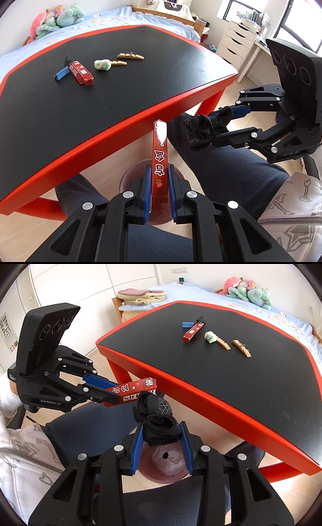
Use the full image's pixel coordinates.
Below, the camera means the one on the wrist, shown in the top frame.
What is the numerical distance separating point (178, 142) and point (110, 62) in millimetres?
317

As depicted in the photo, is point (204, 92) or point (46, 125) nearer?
point (46, 125)

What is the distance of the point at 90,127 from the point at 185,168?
0.569 meters

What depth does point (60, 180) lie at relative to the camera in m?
0.127

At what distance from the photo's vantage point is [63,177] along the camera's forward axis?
0.128 m

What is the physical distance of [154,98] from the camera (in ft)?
0.636

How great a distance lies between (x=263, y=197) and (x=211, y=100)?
39.7cm

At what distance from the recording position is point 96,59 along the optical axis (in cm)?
24.0

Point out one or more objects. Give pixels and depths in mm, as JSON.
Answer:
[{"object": "red box", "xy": [160, 161], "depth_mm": 119}]

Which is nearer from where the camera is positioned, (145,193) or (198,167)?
(145,193)

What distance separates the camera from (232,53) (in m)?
1.149

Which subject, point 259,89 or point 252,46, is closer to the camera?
point 259,89

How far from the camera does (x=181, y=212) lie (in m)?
0.066

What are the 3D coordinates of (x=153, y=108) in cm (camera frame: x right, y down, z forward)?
(-1.1, -3.1, 18.2)

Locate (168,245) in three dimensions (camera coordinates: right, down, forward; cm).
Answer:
(1.1, 17.3, 14.4)

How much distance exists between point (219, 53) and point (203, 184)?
5.074 feet

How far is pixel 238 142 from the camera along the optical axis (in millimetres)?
120

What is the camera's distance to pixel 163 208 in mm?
101
